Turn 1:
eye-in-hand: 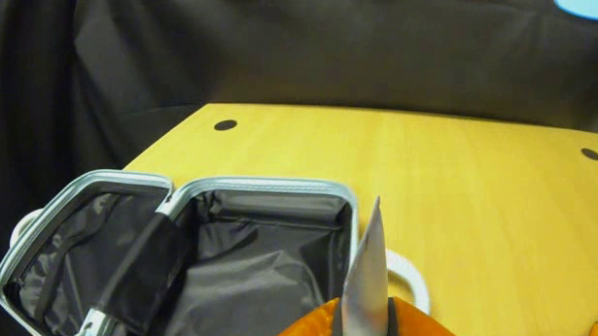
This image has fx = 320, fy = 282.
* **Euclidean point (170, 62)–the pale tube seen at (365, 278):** 80 centimeters
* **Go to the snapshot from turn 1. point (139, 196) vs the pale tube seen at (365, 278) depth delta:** 31 centimeters
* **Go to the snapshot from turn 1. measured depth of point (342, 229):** 34 centimeters
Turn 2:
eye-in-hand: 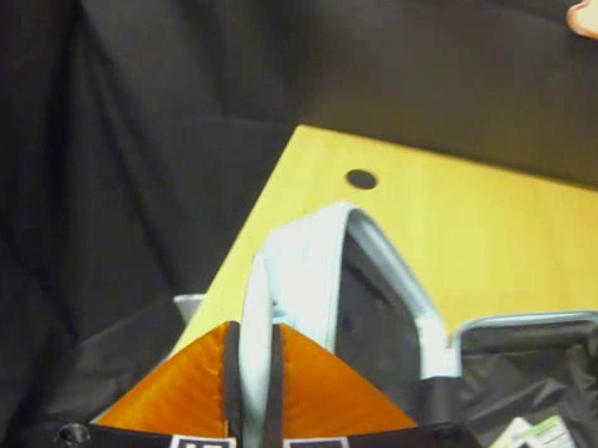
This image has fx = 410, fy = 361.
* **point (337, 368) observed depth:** 12 centimeters
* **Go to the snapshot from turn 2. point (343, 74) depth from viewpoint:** 60 centimeters
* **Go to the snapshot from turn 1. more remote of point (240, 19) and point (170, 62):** point (170, 62)
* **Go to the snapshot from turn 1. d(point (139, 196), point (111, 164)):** 62 centimeters
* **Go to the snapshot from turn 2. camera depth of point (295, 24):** 54 centimeters
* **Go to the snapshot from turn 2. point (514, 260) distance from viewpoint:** 52 centimeters
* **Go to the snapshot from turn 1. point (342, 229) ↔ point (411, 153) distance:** 25 centimeters
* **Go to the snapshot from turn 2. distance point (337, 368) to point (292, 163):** 56 centimeters
